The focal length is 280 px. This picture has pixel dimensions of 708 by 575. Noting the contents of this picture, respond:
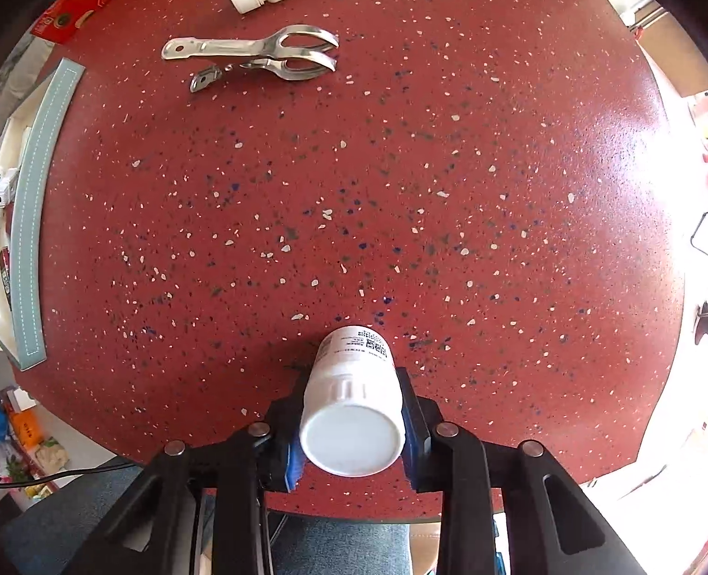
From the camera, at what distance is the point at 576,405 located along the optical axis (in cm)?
12.2

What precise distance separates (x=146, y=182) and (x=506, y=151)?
18.8cm

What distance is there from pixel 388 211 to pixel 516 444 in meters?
0.146

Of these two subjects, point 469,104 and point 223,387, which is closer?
point 469,104

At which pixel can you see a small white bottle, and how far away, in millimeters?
(351, 416), 69 millimeters

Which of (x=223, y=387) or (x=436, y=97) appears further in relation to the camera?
(x=223, y=387)

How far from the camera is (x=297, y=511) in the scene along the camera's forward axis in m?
0.140

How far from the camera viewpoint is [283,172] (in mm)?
117

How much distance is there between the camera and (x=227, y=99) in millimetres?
113

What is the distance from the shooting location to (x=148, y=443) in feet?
0.471

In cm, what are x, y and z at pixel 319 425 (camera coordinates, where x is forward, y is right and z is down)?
(7.0, -0.9, 3.7)

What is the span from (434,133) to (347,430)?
12.2cm

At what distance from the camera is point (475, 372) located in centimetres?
12.3

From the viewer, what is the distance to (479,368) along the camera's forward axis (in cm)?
12.3

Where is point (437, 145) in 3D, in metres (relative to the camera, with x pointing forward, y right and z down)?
(0.112, 0.037, -0.064)

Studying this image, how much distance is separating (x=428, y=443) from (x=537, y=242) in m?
0.103

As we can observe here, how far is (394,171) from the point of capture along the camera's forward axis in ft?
0.376
